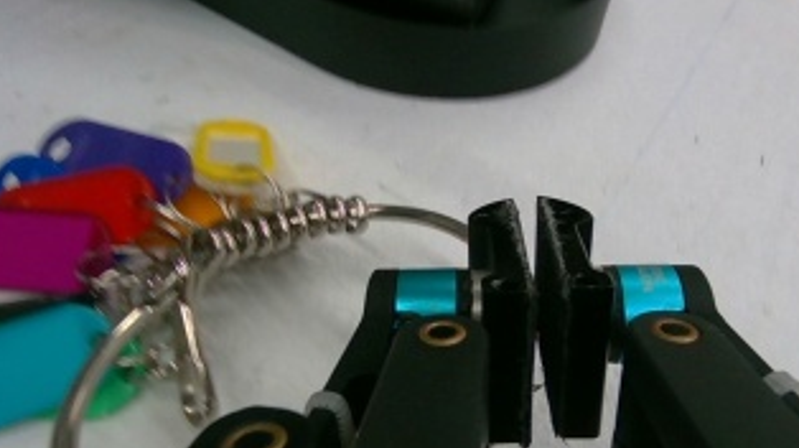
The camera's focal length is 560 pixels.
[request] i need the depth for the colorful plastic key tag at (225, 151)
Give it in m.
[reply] Around 0.168 m.
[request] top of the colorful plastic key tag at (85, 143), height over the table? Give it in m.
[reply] Its top is 0.018 m up.
